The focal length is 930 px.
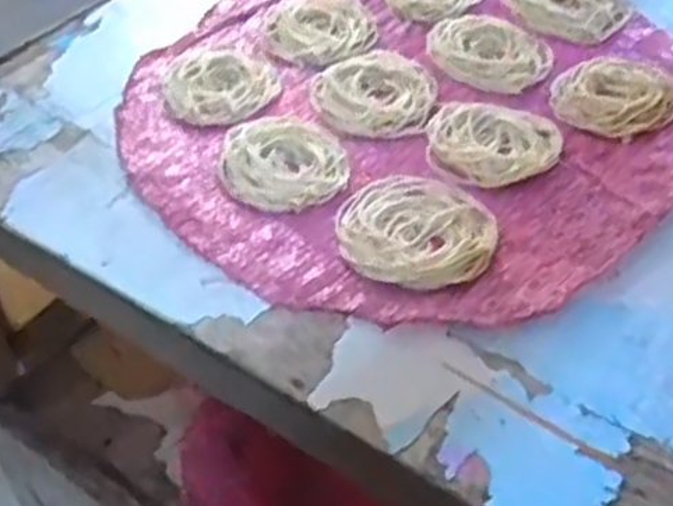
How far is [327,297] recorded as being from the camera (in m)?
0.444

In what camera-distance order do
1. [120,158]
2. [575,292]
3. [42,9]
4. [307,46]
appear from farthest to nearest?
1. [42,9]
2. [307,46]
3. [120,158]
4. [575,292]

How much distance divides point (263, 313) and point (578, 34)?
0.973 ft

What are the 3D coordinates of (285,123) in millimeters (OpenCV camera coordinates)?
(-29, -73, 525)

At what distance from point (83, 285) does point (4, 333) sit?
0.270m

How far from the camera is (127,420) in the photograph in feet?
2.236

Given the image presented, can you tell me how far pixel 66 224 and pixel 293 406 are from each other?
6.34 inches

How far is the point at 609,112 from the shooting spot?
53.6 cm

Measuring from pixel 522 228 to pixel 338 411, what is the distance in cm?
14.8

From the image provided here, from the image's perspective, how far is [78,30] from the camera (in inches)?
24.13

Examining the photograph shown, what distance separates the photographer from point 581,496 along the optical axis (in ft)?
1.227

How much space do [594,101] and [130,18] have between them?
1.012 ft

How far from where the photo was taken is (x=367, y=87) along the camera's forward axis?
560mm

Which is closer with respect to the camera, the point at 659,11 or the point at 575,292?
the point at 575,292

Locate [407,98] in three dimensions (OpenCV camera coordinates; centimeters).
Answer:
(4.2, -9.1, 54.7)

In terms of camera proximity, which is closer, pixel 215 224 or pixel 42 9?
pixel 215 224

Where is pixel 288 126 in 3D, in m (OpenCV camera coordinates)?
(-0.027, -0.071, 0.524)

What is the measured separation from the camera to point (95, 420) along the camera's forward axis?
694 mm

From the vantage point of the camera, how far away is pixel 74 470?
65.8 cm

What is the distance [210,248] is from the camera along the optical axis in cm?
47.1

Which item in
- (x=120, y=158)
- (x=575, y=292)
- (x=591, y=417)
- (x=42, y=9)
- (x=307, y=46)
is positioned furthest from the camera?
(x=42, y=9)

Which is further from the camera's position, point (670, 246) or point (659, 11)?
point (659, 11)

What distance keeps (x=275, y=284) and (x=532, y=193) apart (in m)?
0.150
